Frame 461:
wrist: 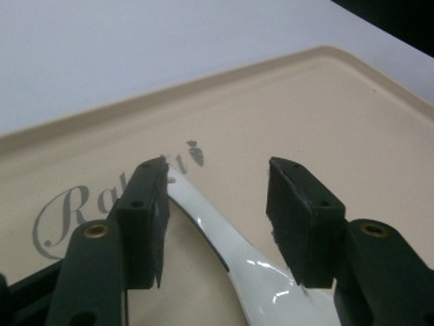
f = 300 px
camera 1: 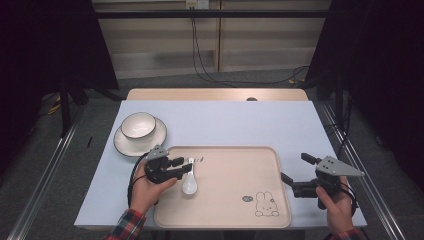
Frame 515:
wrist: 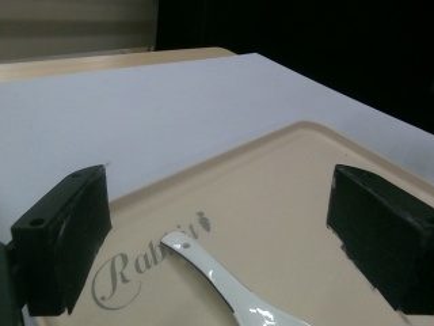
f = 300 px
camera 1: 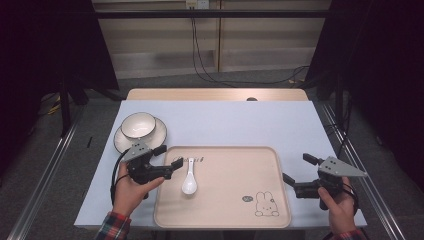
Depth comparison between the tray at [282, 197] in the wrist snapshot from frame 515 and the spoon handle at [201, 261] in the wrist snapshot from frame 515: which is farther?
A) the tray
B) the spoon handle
A
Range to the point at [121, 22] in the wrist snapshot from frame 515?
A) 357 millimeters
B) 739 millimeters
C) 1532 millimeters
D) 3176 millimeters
C
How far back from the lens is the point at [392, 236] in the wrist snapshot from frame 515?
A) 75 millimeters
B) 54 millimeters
A
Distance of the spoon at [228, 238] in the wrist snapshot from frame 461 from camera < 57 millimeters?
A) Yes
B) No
B
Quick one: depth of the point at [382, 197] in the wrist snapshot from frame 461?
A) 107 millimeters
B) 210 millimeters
B
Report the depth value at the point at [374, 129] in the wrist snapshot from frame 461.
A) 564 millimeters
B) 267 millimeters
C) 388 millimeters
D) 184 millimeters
B
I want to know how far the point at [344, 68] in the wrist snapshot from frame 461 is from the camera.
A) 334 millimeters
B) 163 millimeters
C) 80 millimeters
A
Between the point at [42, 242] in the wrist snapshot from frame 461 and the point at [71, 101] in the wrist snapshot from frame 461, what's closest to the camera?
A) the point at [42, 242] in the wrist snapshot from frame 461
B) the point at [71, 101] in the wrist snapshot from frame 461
A
